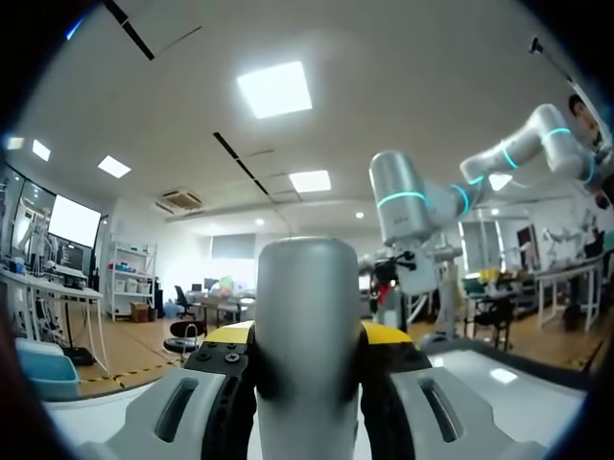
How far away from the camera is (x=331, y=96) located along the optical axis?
1642 millimetres

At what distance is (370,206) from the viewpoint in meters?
4.045

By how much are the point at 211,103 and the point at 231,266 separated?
14.458ft

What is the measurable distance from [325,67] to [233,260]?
501.3cm

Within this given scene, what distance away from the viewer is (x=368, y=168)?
2.899m

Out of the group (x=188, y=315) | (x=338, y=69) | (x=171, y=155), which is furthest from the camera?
(x=188, y=315)

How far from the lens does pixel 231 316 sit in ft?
14.300

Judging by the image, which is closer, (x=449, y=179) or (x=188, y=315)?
(x=449, y=179)

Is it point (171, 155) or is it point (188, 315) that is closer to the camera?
point (171, 155)

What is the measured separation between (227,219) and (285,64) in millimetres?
3868

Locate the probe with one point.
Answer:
(307, 287)

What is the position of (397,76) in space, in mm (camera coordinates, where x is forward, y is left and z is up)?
(1307, -790, 1489)

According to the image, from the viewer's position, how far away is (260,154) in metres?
2.532

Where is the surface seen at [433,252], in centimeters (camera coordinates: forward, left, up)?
(156.3, -106.7, -13.5)

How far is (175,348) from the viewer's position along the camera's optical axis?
1129mm

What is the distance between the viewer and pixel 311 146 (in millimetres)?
2419

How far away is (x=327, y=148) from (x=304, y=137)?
36.7 cm

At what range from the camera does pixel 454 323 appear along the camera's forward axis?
5.159ft
